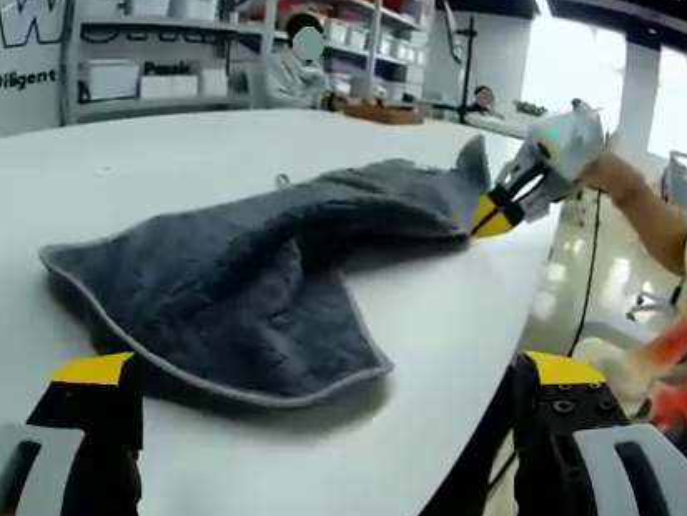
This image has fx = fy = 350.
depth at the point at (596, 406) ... 2.9 inches
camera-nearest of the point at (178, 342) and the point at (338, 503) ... the point at (338, 503)
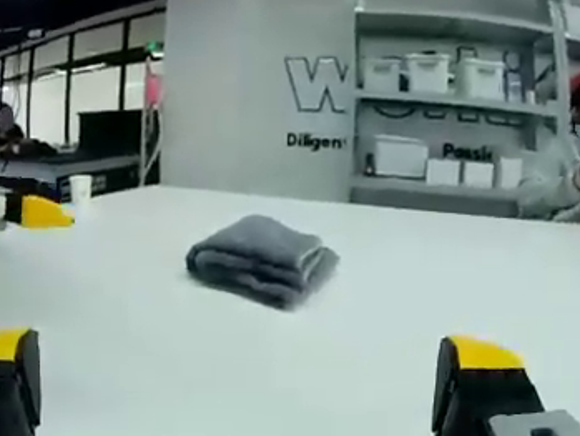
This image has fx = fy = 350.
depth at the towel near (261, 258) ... 18.7 inches
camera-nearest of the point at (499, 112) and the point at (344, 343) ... the point at (344, 343)
